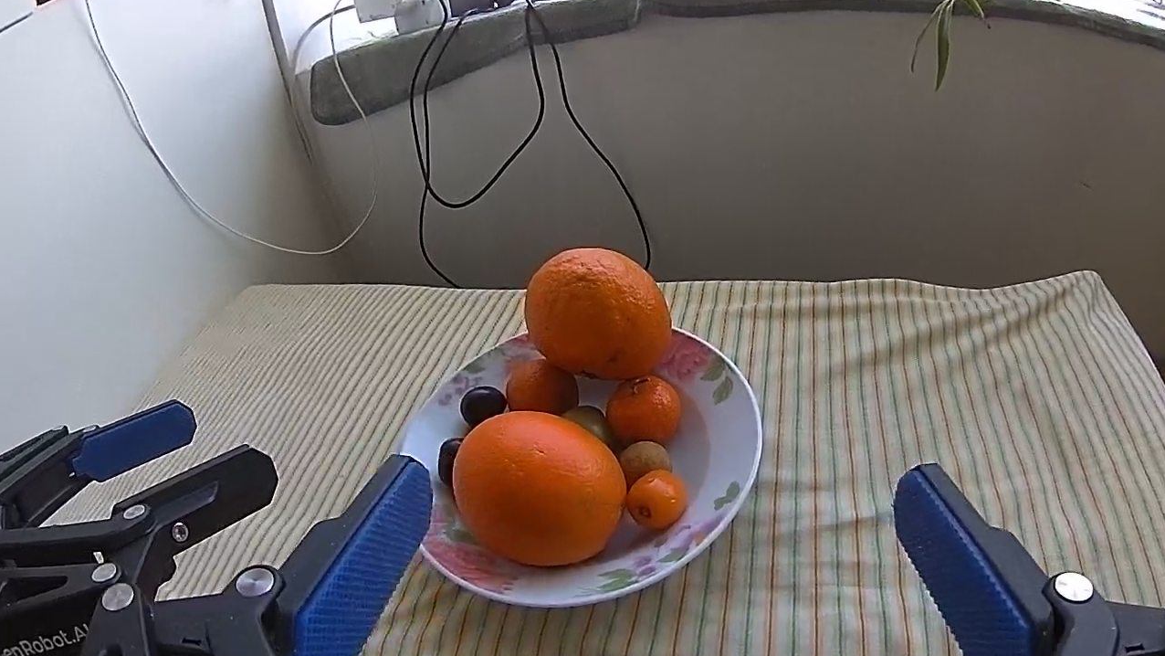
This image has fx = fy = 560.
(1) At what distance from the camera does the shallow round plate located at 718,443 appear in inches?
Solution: 10.1 inches
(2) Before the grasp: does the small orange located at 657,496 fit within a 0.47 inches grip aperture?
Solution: Nope
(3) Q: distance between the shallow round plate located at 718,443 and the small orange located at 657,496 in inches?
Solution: 1.9 inches
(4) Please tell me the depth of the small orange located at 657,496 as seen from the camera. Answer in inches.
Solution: 8.7 inches
